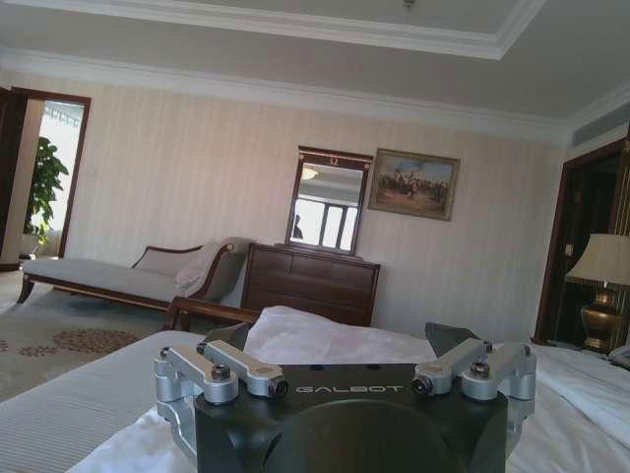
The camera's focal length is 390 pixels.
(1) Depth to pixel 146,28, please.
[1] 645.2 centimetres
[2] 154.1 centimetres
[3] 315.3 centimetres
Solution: [3]
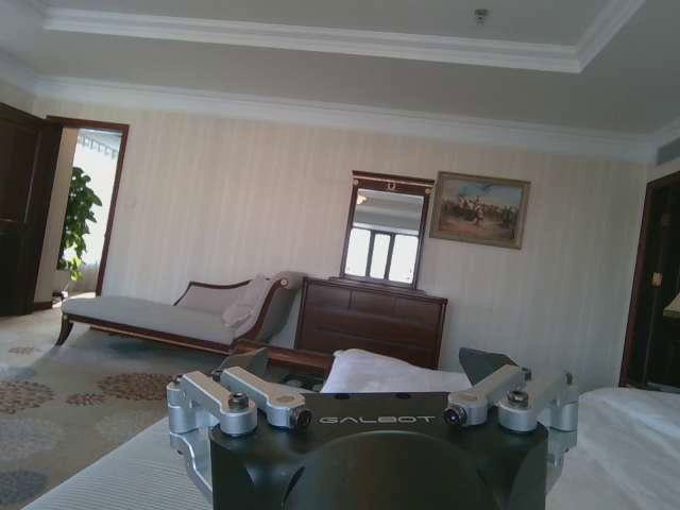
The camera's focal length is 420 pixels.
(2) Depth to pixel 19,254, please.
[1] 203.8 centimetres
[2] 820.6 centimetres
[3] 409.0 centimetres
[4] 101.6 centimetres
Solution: [3]
